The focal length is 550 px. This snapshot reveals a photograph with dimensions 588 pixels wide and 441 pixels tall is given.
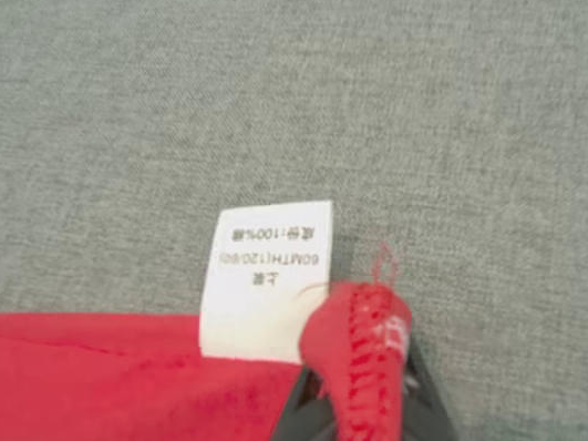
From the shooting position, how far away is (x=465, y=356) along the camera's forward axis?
0.333ft

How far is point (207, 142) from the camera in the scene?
5.58 inches

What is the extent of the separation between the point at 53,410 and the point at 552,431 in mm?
97

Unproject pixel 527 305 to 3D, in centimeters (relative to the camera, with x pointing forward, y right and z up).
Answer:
(10.3, 4.6, -1.7)

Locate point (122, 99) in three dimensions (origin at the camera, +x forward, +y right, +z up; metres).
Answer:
(0.157, -0.046, 0.032)

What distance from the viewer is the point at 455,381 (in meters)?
0.100

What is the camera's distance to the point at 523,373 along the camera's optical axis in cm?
9.7

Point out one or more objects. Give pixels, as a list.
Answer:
- white care label [265, 280]
- red stitched hem [362, 329]

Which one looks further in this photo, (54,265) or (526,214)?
(54,265)

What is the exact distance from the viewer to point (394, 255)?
11.5 cm

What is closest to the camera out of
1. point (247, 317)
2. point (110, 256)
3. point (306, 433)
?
point (306, 433)

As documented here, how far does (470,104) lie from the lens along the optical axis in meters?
0.128

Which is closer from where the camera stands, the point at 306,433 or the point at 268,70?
the point at 306,433

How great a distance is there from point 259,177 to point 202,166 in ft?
0.052

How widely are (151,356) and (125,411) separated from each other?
0.039ft

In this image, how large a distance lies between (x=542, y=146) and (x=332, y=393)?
0.076 metres

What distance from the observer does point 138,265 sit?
0.426ft

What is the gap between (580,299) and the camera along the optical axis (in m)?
0.101
